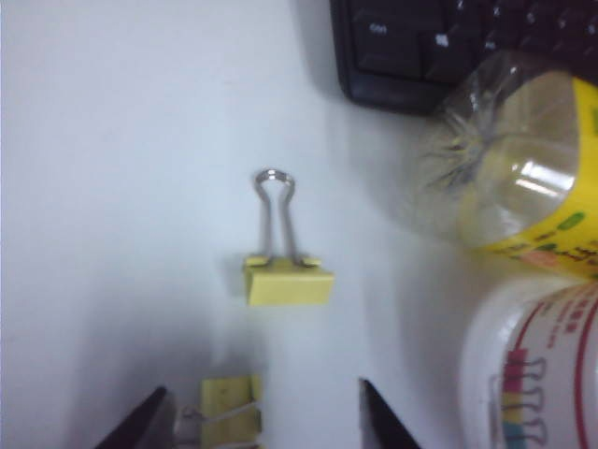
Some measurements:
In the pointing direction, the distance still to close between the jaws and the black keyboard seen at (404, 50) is 11 centimetres.
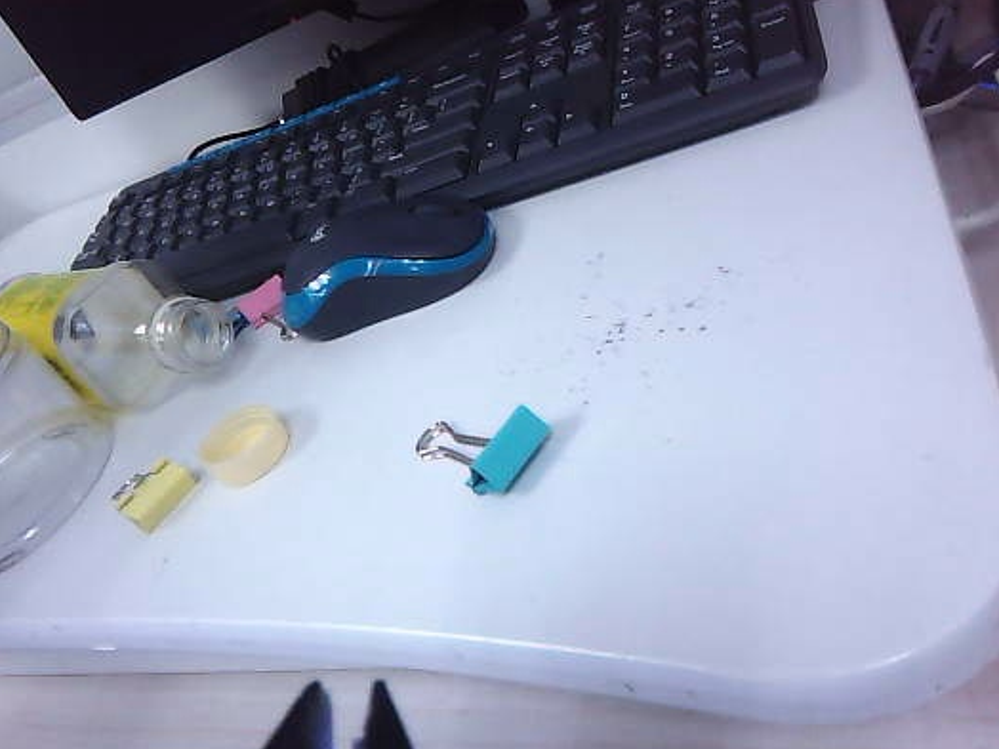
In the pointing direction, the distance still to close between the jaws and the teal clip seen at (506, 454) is 13 centimetres.
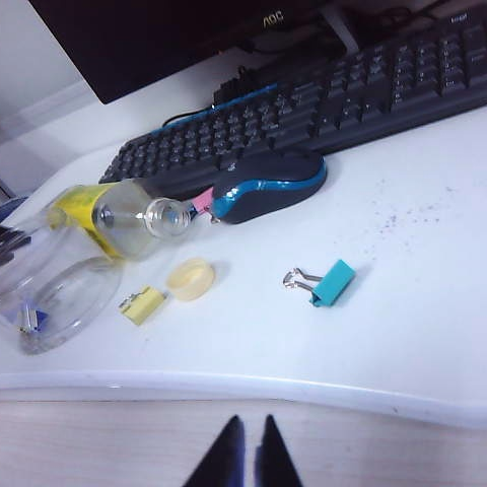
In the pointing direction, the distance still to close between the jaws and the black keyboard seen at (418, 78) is 32 centimetres.
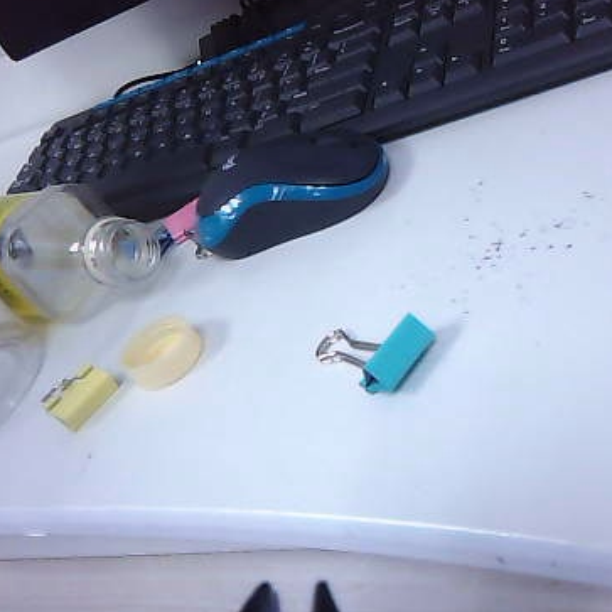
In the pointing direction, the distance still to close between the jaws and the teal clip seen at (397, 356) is 14 centimetres.
